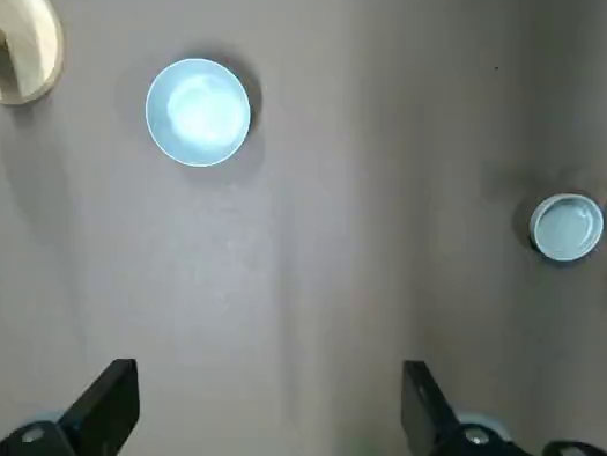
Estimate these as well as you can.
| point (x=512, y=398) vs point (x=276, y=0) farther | Point (x=512, y=398). |
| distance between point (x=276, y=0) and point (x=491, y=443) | 531 mm. |
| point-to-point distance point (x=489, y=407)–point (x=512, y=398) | 35 mm. |
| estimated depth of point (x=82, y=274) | 604 mm. |
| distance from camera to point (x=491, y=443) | 94 mm. |
